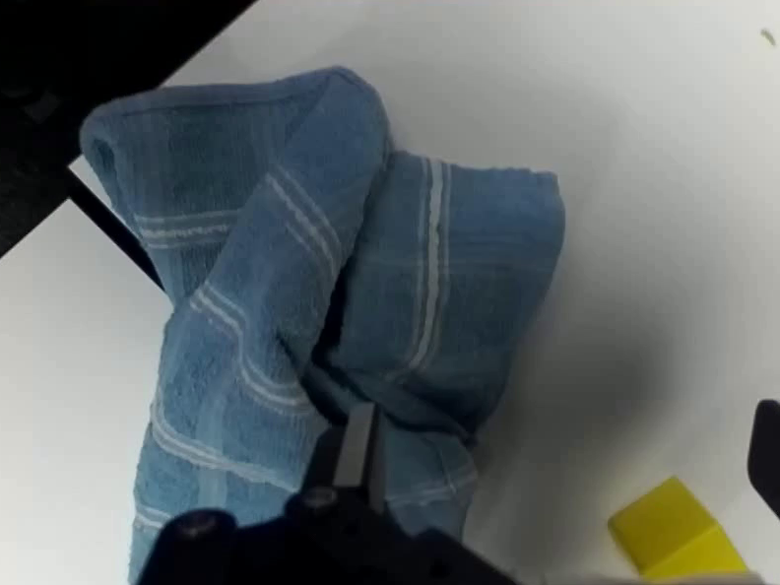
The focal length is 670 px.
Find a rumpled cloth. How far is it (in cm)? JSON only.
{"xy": [254, 329], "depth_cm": 24.5}
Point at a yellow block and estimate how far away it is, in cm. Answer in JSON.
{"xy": [670, 531], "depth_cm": 36.1}
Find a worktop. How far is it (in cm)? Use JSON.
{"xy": [758, 265], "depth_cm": 35.9}
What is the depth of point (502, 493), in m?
0.382
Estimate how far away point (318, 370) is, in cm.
29.0
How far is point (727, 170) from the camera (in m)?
0.339
